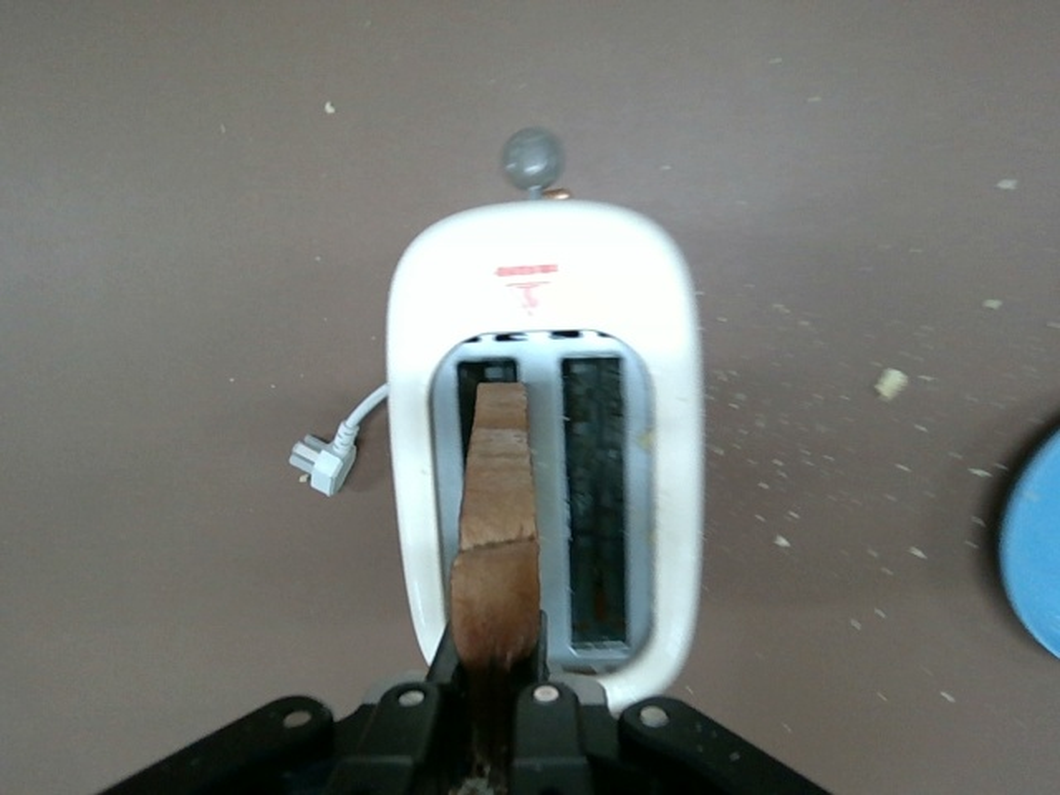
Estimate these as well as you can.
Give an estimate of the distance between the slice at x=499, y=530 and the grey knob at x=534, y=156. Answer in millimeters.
169 millimeters
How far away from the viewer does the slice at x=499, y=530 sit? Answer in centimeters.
15 centimeters
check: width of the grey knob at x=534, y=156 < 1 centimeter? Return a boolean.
false
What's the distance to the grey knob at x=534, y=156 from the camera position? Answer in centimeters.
26 centimeters
